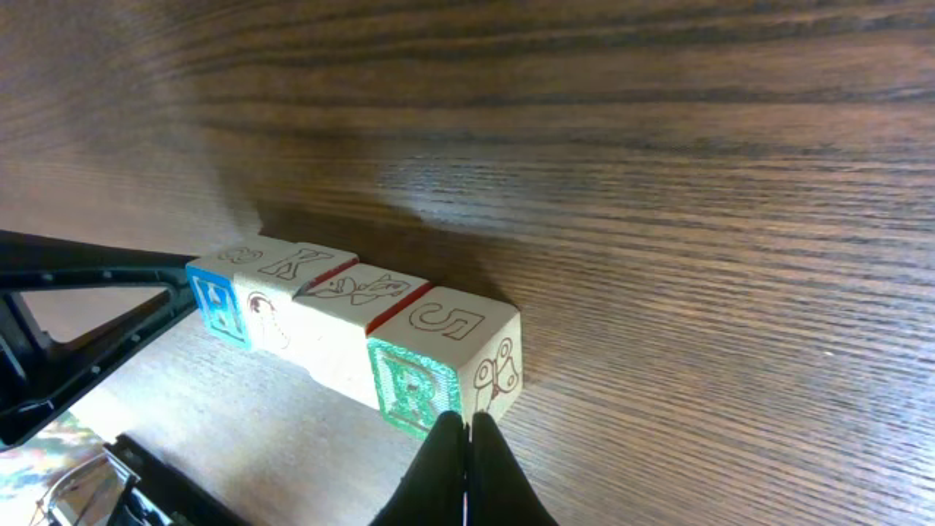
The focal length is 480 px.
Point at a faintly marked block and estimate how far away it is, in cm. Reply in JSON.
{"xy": [446, 349], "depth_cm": 11.4}
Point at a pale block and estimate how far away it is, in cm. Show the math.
Location: (303, 265)
Opposite edges: (250, 337), (312, 244)
Size in the image = sqrt((312 - 250)^2 + (337 - 244)^2) = 112 px
Physical size ≈ 3.7 cm
Depth = focal length * physical size / size in the image = 480 * 3.7 / 112 = 15.9 cm
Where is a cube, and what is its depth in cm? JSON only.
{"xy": [212, 269], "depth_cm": 16.1}
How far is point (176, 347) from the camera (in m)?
0.307
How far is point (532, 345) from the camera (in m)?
0.133
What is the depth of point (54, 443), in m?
2.117
